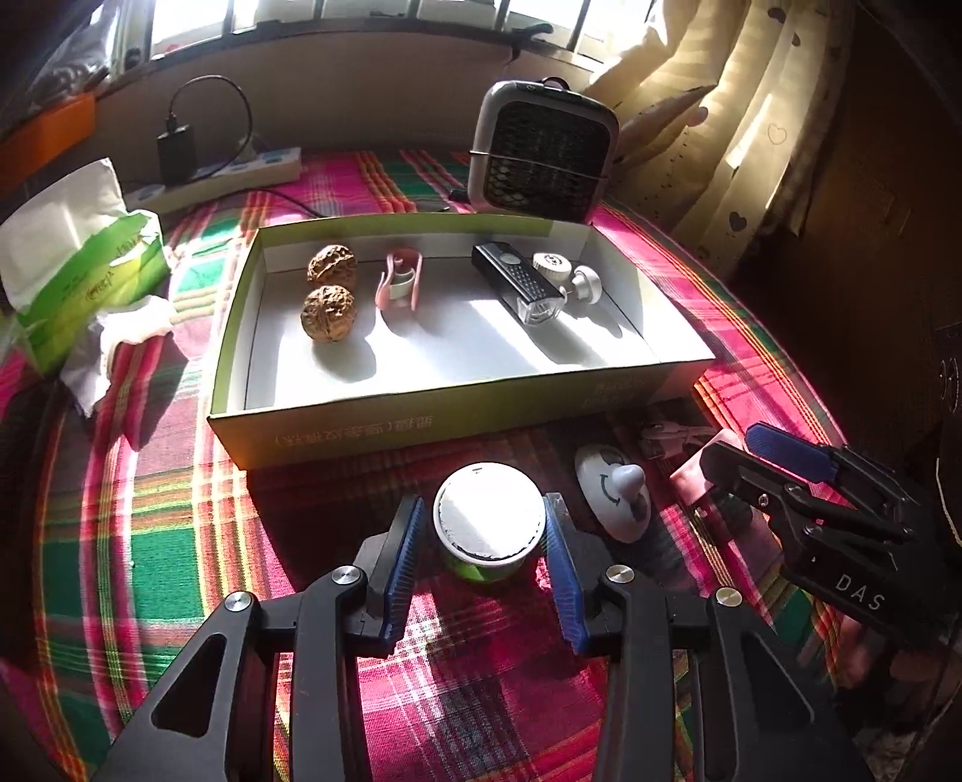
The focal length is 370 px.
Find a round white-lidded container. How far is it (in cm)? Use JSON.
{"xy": [489, 509], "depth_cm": 10.5}
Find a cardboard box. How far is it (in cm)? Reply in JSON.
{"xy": [456, 367], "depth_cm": 18.0}
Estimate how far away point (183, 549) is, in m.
0.101
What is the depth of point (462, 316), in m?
0.205
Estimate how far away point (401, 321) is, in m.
0.193
